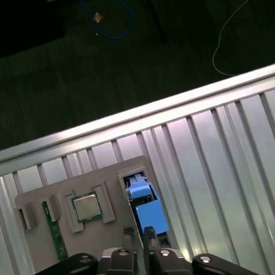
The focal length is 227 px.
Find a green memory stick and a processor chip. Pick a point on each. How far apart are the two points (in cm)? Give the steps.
Green memory stick: pixel (56, 243), depth ≈ 30.7 cm
Processor chip: pixel (85, 207), depth ≈ 31.7 cm
Offset in the image plane ≈ 5.9 cm
Depth offset = 31.7 - 30.7 = 1.0 cm
Distance = sqrt(offset in the image plane^2 + depth offset^2) = sqrt(5.9^2 + 1.0^2) = 6.0 cm
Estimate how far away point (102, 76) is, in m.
1.17
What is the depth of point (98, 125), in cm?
34.3
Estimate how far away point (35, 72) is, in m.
1.17
